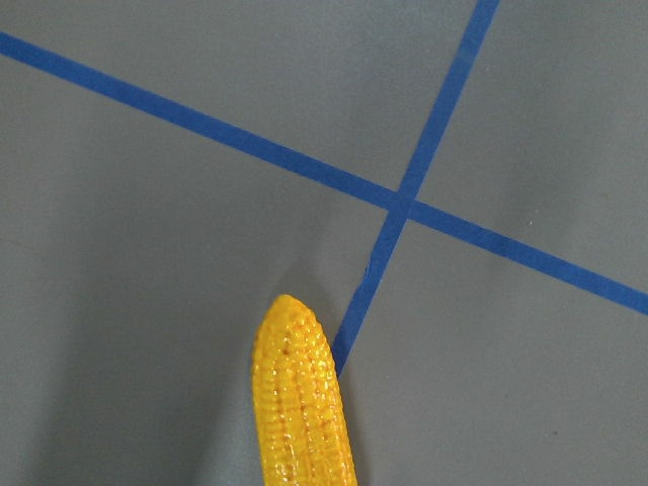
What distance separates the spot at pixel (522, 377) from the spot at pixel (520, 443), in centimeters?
I get 3.6 centimeters.
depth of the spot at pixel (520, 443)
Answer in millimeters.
Its depth is about 241 millimeters.
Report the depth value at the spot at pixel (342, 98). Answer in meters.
Estimated at 0.223 meters.
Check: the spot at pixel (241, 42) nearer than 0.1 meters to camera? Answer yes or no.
No.
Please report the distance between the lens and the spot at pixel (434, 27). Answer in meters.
Around 0.220 meters.
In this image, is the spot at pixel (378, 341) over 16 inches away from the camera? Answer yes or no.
No.
